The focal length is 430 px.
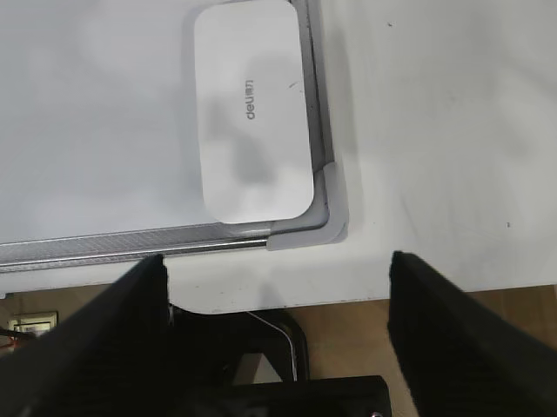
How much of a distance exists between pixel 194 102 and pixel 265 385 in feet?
0.595

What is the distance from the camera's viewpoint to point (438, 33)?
0.273 meters

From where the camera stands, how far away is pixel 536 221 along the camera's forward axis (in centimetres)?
25.1

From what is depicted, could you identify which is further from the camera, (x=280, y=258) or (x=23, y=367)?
(x=280, y=258)

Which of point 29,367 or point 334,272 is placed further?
point 334,272

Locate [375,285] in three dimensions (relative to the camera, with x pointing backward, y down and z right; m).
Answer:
(-0.253, 0.055, 0.056)

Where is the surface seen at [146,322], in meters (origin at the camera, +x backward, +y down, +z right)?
(-0.104, 0.032, -0.032)

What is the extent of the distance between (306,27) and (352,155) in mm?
86

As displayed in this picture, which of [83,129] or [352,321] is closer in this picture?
[83,129]

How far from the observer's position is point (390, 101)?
0.881ft

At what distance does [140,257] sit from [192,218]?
39mm

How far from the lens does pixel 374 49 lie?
274 millimetres

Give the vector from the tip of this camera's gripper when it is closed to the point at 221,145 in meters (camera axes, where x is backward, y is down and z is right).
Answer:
(-0.111, -0.051, -0.031)

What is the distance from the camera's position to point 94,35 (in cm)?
28.5

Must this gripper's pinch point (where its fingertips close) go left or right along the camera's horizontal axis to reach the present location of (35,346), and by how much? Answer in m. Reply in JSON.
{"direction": "left", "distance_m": 0.042}

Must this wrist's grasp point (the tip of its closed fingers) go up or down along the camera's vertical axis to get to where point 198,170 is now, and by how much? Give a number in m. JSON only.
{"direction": "up", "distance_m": 0.039}

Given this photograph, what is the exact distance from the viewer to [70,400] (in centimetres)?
6.9

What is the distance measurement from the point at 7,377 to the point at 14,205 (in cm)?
24.1

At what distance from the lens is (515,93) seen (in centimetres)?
26.4

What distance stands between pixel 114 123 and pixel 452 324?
0.809ft

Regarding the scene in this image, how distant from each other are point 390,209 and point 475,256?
0.055m

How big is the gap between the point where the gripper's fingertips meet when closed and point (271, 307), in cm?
14.2

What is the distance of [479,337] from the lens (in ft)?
0.254

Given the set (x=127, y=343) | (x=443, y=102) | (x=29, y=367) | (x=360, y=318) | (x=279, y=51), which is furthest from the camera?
(x=360, y=318)

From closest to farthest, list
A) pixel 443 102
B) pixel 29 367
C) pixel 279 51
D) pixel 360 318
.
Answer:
pixel 29 367 → pixel 279 51 → pixel 443 102 → pixel 360 318

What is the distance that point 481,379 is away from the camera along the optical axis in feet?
0.233

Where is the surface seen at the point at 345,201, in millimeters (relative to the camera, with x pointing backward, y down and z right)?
(-247, 5, 37)
